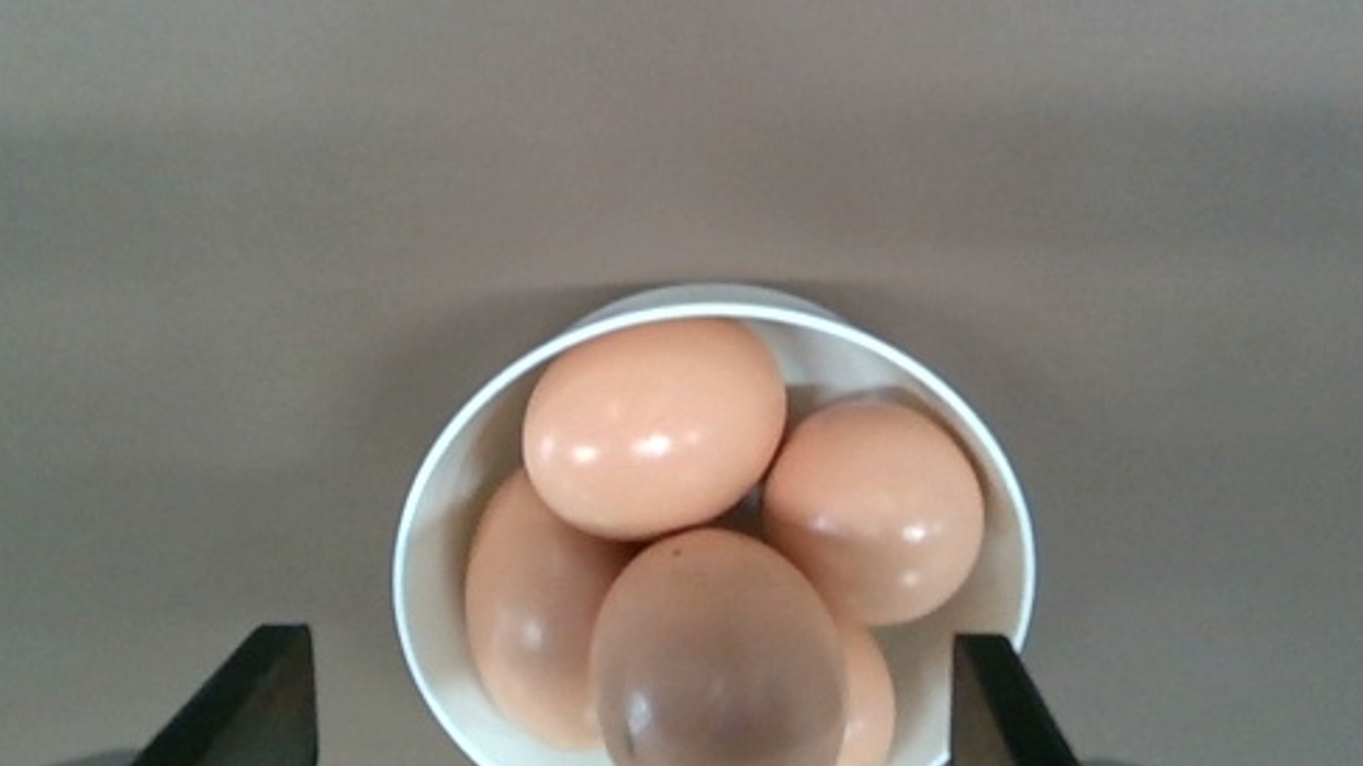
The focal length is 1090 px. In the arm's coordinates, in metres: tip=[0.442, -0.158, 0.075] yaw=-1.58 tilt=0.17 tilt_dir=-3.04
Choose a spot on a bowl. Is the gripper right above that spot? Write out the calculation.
Bowl: at (441, 635)
Spot straight below the gripper: (646, 570)
Error right in the image ≈ -0.041 m
Error up in the image ≈ -0.026 m
Image right, in the arm's axes = (cos(yaw), sin(yaw)) = (cos(-1.58), sin(-1.58)) = (-0.009, -1.000)
Image up, in the arm's axes = (-sin(yaw), cos(yaw)) = (1.000, -0.009)
Move = error right · image right + error up · image up = -0.041 · (-0.009, -1.000) + (-0.026) · (1.000, -0.009) = (-0.026, 0.041) m
Target = tip + move = (0.442, -0.158) + (-0.026, 0.041) = (0.416, -0.117) m
Length of the move = √((-0.026)² + 0.041²) = 0.049 m
Lined up (within 0.02 m)? 0.049 ≥ 0.02, so no
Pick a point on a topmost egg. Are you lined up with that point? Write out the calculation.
Topmost egg: at (713, 686)
Spot straight below the gripper: (646, 570)
Error right in the image ≈ 0.011 m
Error up in the image ≈ -0.009 m
Image right, in the arm's axes = (cos(yaw), sin(yaw)) = (cos(-1.58), sin(-1.58)) = (-0.009, -1.000)
Image up, in the arm's axes = (-sin(yaw), cos(yaw)) = (1.000, -0.009)
Move = error right · image right + error up · image up = 0.011 · (-0.009, -1.000) + (-0.009) · (1.000, -0.009) = (-0.009, -0.011) m
Target = tip + move = (0.442, -0.158) + (-0.009, -0.011) = (0.433, -0.169) m
Length of the move = √((-0.009)² + (-0.011)²) = 0.014 m
Lined up (within 0.02 m)? 0.014 < 0.02, so yes
